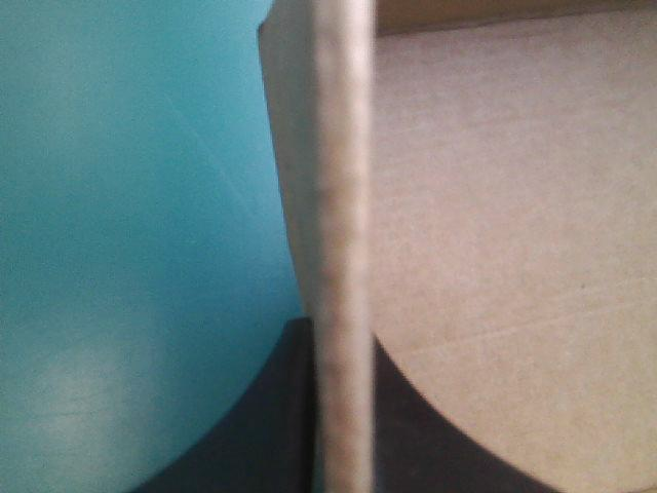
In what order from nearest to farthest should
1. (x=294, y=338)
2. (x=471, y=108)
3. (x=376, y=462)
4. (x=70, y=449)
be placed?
(x=376, y=462) < (x=294, y=338) < (x=471, y=108) < (x=70, y=449)

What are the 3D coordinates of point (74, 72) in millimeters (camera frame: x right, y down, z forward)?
(-148, -88, 303)

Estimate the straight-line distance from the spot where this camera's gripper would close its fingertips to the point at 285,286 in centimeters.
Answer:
16.6

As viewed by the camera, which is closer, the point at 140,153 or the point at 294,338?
the point at 294,338

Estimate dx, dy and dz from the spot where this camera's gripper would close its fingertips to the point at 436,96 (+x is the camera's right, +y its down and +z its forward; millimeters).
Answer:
(37, -75, 56)

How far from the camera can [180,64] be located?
305 mm

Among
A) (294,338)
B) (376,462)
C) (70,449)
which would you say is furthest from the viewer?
(70,449)

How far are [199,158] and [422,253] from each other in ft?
0.55

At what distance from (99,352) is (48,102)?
0.486ft

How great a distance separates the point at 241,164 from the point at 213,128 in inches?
1.09

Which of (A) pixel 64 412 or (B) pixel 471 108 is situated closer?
(B) pixel 471 108

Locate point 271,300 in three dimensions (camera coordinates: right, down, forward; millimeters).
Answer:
(-30, 44, 283)

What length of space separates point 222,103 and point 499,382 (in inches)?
8.39

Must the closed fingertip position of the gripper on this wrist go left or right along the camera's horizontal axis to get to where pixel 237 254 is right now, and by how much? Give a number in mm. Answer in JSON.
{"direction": "left", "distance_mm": 51}

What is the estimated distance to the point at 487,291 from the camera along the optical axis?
180 millimetres

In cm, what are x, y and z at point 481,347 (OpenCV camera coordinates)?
(5.6, 4.5, 18.0)

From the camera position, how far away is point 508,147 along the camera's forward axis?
180mm

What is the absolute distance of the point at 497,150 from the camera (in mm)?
180

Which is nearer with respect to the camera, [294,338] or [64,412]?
[294,338]

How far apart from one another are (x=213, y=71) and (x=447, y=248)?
0.636 feet

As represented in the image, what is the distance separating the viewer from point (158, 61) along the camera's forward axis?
1.000 feet

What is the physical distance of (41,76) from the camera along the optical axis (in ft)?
0.99

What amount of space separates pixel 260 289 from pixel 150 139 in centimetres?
10.9

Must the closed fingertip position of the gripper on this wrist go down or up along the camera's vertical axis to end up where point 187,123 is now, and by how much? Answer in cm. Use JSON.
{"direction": "up", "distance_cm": 8.9}

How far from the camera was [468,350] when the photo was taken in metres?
0.18

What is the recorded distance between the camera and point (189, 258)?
0.29 m

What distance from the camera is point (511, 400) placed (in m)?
0.18
